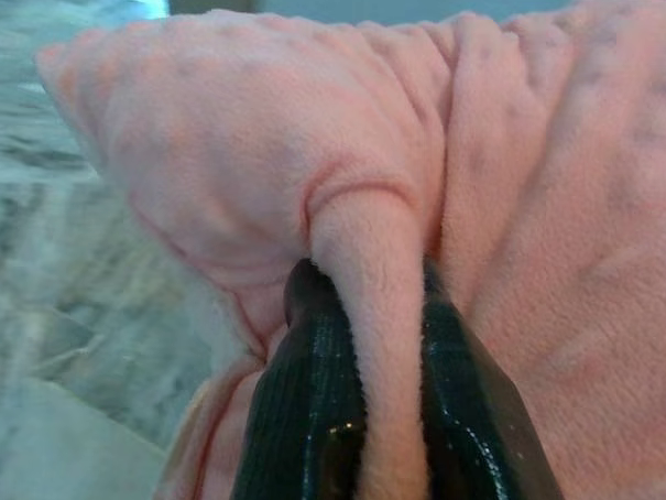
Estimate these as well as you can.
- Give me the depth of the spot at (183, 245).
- 107 millimetres
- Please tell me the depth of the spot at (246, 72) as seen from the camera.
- 88 millimetres
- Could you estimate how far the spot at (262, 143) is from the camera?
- 81 millimetres
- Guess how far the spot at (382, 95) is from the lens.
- 108 millimetres
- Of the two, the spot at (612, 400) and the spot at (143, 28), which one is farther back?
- the spot at (143, 28)
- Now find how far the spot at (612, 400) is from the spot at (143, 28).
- 133 millimetres
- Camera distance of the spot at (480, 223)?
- 96 millimetres
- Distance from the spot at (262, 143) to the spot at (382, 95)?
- 41 millimetres
